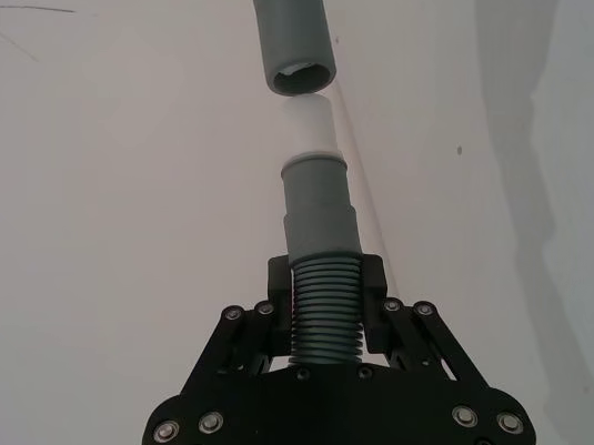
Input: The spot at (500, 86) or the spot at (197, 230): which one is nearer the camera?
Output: The spot at (500, 86)
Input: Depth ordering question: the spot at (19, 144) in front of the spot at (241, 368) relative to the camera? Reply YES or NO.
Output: NO
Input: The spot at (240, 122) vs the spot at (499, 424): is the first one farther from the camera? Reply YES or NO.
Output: YES
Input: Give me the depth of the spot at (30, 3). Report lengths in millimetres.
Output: 485 millimetres
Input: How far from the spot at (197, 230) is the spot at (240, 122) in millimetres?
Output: 120 millimetres
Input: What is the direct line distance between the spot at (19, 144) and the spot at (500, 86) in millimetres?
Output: 444 millimetres
